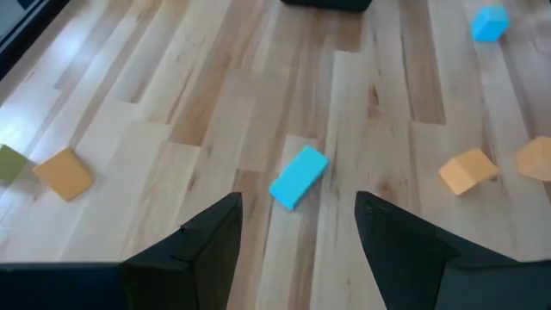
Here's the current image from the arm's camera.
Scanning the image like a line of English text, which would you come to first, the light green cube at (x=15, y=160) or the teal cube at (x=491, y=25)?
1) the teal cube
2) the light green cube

2) the light green cube

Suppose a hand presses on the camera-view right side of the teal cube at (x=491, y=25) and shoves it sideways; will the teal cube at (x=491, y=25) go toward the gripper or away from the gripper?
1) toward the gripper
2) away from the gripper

1) toward the gripper

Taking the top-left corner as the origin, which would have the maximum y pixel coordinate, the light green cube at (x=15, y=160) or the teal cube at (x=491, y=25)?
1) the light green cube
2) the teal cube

1) the light green cube

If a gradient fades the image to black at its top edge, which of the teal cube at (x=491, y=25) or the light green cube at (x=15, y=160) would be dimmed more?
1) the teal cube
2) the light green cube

1) the teal cube

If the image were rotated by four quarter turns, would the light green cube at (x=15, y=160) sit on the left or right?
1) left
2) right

1) left

